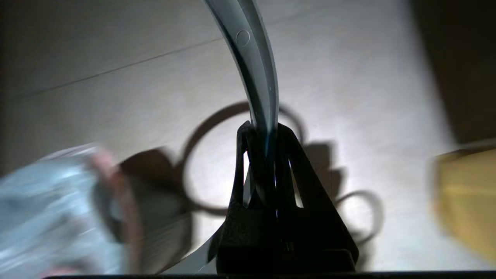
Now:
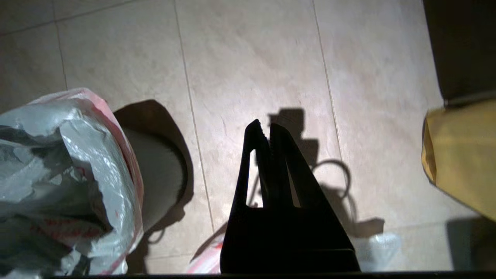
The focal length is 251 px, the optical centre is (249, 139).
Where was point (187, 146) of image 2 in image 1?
[192, 192]
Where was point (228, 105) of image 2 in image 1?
[231, 152]
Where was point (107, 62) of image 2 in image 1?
[123, 113]
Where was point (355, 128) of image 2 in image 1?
[359, 175]
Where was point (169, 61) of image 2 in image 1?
[178, 111]
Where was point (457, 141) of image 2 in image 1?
[469, 191]
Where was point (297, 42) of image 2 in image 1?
[297, 90]
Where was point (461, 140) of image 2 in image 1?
[473, 190]
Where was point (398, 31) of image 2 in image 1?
[398, 77]
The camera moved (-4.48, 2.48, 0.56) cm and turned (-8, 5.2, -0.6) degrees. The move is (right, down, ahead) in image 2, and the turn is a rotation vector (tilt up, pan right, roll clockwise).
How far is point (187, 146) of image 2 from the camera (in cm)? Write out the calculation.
Match in image 1: (192, 192)
Lens distortion: small
With the camera's turn undone = (192, 192) rotated by (8, -5.2, 0.6) degrees = (168, 156)
Disparity in x = 168 - 187 = -19 px
Pixels from centre = 168 - 249 = -81 px
Depth = (focal length × move right - pixels from centre × move ahead) / disparity = (251 × (-4.48) - (-81) × 0.56) / (-19) = (-1124.48 - (-45.36)) / (-19) = -1079.12 / (-19) = 56.8 cm
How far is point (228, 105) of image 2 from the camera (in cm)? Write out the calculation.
Match in image 1: (231, 152)
Lens distortion: small
With the camera's turn undone = (231, 152) rotated by (8, -5.2, 0.6) degrees = (208, 116)
Disparity in x = 208 - 228 = -20 px
Pixels from centre = 208 - 249 = -41 px
Depth = (focal length × move right - pixels from centre × move ahead) / disparity = (251 × (-4.48) - (-41) × 0.56) / (-20) = (-1124.48 - (-22.96)) / (-20) = -1101.52 / (-20) = 55.1 cm
